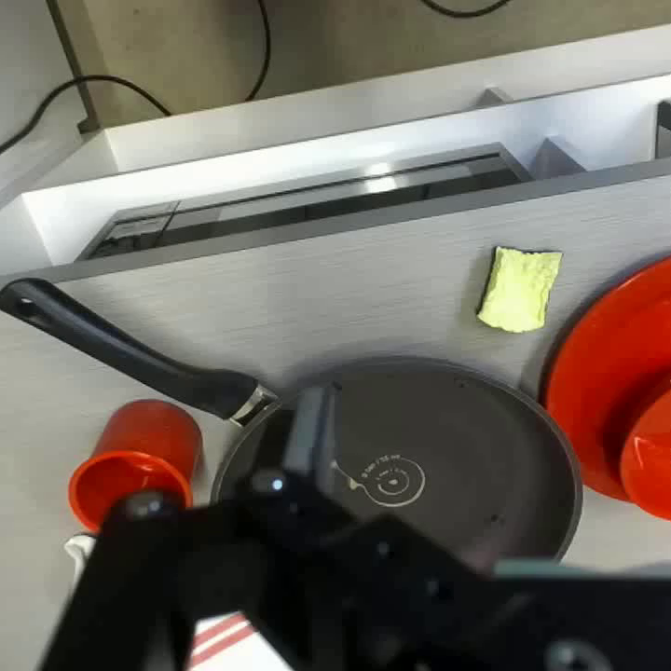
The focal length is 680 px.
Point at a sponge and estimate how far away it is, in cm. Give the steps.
Location: (525, 271)
Endpoints: (508, 330), (528, 252)
Span in the image = sqrt((528 - 508)^2 + (330 - 252)^2) = 81 px
True span ≈ 6.3 cm
Depth = focal length * true span / span in the image = 680 * 6.3 / 81 = 52.9 cm
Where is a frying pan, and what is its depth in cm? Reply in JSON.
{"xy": [455, 459], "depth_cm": 61.9}
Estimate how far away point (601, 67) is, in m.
1.243
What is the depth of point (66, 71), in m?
1.210
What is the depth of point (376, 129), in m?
0.940
